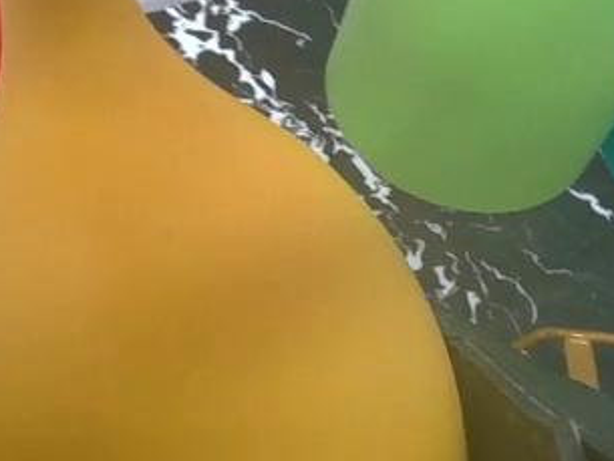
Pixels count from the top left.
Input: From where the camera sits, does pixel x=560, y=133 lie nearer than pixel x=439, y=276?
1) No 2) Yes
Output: 2) Yes
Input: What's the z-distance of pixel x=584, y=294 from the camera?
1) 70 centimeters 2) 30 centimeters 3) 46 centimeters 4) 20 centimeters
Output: 3) 46 centimeters
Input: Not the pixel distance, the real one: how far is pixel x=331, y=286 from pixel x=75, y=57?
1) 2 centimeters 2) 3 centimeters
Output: 2) 3 centimeters
